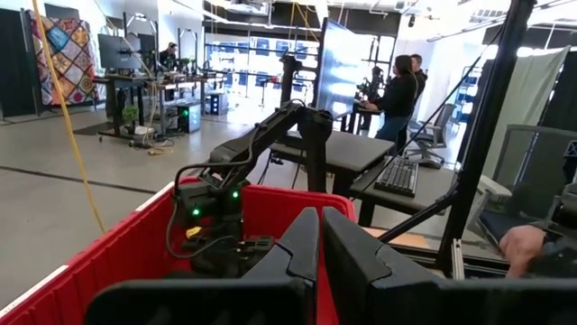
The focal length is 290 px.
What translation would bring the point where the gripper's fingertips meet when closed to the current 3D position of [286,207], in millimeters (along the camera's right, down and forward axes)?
(-21, 85, 615)

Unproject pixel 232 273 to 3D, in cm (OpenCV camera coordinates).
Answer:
(-11.7, 21.6, 58.2)

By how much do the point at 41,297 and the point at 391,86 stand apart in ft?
11.929

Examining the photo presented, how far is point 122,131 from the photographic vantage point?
4.198 m

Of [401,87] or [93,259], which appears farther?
[401,87]

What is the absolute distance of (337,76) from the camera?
1.309 meters

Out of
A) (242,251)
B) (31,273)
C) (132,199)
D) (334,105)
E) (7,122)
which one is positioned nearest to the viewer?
(242,251)

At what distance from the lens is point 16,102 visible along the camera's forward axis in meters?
4.333

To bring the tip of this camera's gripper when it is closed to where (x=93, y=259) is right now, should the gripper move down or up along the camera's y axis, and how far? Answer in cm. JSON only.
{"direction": "down", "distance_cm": 12.4}

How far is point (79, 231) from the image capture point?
2155 millimetres

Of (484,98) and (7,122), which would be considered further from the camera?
(7,122)

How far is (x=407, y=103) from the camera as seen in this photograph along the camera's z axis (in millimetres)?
3408

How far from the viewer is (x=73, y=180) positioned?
288.0cm

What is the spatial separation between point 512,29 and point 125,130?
15.046ft

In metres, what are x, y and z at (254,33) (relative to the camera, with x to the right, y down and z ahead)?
(-0.661, -2.401, 5.318)

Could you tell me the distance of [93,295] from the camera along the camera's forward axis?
17.38 inches

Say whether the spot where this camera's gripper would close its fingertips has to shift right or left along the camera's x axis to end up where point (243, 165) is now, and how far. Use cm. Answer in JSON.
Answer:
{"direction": "left", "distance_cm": 9.7}

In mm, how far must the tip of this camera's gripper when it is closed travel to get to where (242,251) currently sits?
508

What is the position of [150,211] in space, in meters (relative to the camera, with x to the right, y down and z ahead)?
(-0.282, 0.093, 0.582)

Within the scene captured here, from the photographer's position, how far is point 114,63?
11.972ft

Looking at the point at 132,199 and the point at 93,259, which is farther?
the point at 132,199

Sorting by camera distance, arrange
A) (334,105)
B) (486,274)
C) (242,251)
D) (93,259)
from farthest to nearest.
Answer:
(334,105) > (486,274) > (242,251) > (93,259)

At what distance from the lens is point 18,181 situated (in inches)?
108.23

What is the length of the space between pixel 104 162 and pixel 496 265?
371.5 cm

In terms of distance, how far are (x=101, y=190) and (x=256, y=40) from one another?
3.802 metres

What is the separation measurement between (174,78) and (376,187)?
426.0 cm

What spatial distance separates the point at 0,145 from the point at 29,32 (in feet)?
6.460
